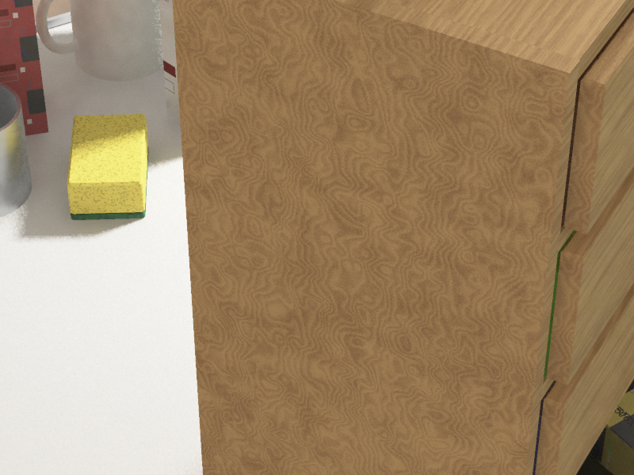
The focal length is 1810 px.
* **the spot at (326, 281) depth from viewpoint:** 0.96 m
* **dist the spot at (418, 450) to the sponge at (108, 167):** 0.60 m
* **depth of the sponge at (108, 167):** 1.52 m
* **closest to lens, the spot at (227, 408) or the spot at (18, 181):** the spot at (227, 408)
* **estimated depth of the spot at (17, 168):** 1.52 m
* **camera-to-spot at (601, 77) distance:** 0.81 m
